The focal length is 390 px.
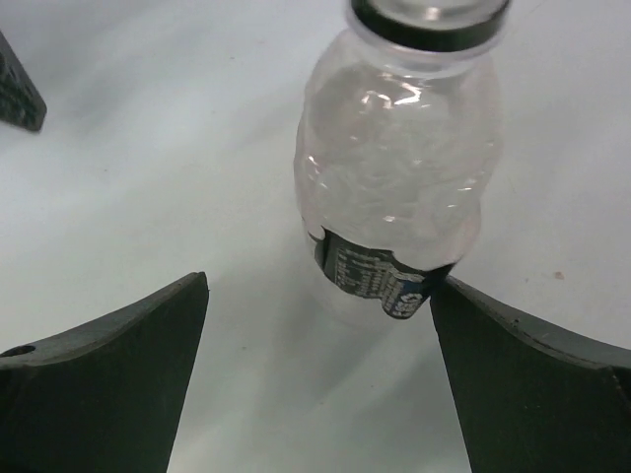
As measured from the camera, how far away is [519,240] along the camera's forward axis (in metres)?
0.21

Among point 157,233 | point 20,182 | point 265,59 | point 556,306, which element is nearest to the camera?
point 556,306

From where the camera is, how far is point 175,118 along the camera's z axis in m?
0.26

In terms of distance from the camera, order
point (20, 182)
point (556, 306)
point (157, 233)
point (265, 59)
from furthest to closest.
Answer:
1. point (265, 59)
2. point (20, 182)
3. point (157, 233)
4. point (556, 306)

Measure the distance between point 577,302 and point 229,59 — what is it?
27.4 centimetres

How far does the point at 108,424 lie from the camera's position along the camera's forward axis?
0.269ft

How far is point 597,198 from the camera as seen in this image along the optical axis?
0.715 ft

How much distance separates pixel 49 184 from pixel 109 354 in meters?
0.20

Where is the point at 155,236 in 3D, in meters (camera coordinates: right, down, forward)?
(-0.091, -0.001, 0.213)

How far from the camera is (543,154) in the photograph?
235 mm

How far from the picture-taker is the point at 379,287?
118 mm

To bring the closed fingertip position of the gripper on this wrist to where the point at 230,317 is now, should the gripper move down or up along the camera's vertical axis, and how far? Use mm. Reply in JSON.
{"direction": "down", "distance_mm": 22}

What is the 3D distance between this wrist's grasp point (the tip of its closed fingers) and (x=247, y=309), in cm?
5.8

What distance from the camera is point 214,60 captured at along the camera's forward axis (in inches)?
11.27

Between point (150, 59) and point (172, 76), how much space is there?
29 millimetres

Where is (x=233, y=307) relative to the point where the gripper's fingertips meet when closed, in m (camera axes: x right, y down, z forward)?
(-0.042, 0.018, 0.043)

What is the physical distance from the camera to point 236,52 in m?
0.29

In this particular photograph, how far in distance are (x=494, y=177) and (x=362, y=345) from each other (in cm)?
12.8

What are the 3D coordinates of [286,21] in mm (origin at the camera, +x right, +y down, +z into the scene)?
(-27, -176, 309)

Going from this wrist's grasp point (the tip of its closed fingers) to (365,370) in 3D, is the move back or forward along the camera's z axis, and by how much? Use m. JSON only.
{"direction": "forward", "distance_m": 0.026}

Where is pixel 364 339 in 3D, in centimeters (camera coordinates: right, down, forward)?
(2.1, 4.8, 18.3)

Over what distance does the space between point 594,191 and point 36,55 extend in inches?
15.81

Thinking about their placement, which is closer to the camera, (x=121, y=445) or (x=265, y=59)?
(x=121, y=445)

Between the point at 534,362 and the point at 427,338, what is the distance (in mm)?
107

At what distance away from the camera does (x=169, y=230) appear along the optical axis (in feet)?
0.71

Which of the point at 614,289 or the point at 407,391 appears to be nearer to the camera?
the point at 407,391

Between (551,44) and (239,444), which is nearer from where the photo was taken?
(239,444)
